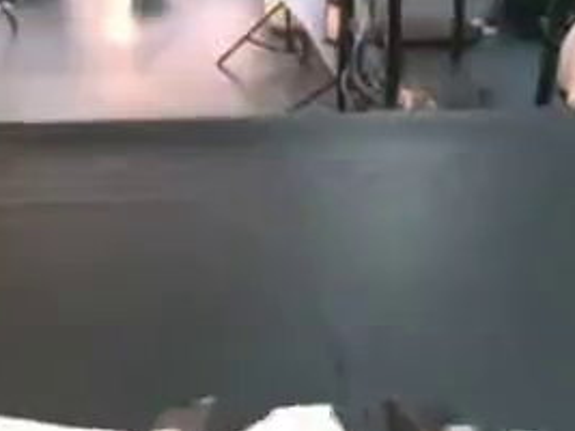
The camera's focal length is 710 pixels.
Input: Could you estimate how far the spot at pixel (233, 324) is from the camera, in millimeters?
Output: 305 millimeters.
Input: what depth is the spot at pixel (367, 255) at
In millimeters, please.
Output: 350 millimeters.
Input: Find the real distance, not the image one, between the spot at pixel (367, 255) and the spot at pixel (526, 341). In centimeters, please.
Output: 9.1 centimeters.
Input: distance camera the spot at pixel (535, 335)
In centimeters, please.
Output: 29.1 centimeters.
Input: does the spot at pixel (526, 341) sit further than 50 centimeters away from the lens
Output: No.
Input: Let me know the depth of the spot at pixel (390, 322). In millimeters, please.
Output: 301 millimeters.
